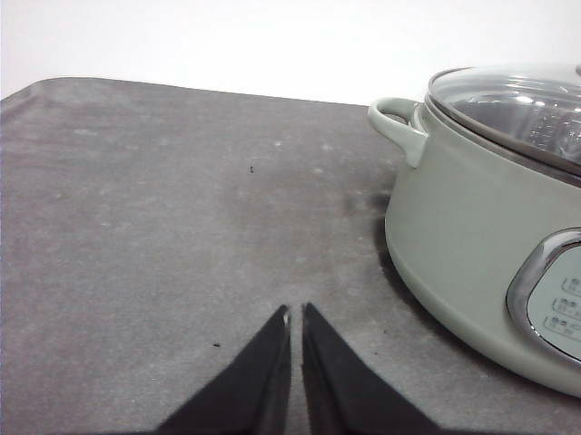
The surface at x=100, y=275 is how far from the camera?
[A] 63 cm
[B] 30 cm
[B] 30 cm
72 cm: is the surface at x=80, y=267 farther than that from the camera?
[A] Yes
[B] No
[B] No
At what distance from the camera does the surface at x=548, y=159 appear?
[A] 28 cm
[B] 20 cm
[B] 20 cm
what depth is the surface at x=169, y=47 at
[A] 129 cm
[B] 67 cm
[B] 67 cm
